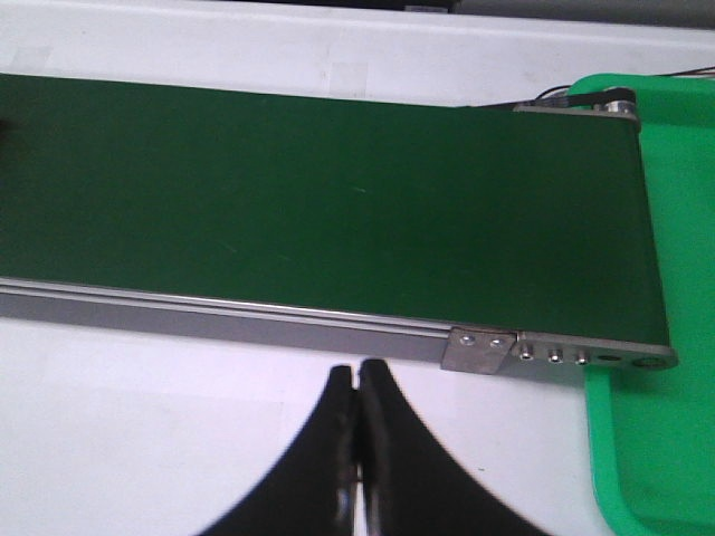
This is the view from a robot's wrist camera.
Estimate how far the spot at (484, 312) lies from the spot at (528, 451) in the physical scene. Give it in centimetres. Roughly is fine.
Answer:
About 10 cm.
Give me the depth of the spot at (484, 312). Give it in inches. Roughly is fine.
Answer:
About 11 in.
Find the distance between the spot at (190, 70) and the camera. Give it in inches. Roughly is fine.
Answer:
About 19 in.
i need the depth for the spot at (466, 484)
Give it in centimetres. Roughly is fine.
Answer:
About 7 cm.
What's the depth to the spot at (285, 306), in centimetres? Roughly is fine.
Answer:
About 29 cm.
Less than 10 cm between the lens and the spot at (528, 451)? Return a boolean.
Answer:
False
